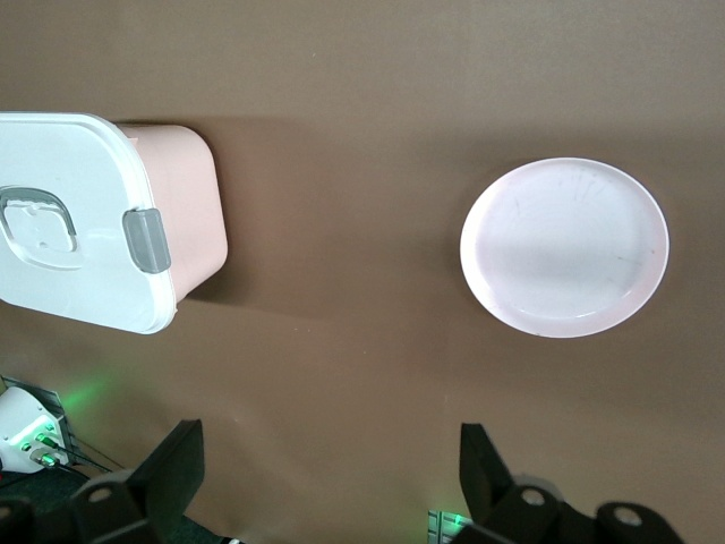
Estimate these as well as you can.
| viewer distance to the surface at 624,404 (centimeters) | 47 |
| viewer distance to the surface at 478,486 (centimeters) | 12 |
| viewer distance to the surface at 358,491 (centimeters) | 70 |
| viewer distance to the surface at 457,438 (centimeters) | 58 |
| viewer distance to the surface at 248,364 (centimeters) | 67 |
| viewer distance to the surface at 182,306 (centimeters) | 68 |
